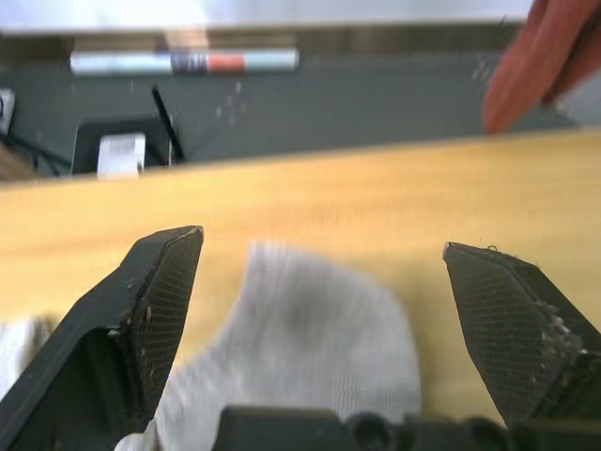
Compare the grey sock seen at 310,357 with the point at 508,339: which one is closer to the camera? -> The point at 508,339.
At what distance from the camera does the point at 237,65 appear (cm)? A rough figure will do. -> 92 cm.
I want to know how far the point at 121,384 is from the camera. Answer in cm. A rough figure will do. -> 6 cm.
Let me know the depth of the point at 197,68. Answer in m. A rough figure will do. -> 0.91 m.
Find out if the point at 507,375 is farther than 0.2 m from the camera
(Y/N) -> N.
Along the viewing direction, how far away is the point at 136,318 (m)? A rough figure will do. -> 0.06 m.
